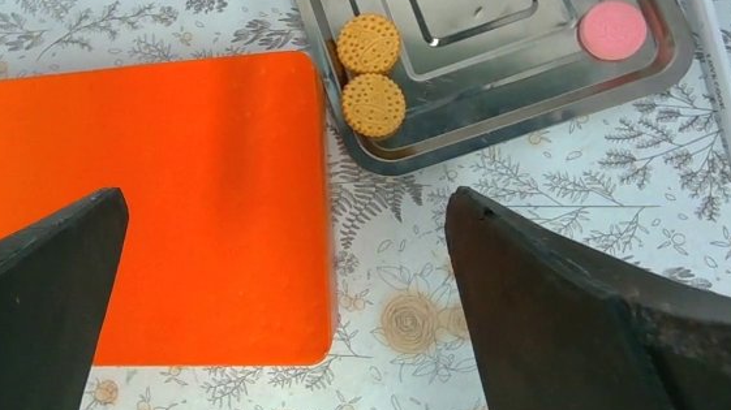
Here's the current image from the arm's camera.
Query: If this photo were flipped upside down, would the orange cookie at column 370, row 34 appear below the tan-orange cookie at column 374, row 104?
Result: yes
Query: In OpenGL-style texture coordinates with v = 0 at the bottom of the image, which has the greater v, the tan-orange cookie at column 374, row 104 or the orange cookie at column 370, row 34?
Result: the orange cookie
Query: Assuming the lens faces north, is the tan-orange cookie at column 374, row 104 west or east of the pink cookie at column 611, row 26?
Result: west
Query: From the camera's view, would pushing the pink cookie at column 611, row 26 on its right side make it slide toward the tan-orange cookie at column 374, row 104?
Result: yes
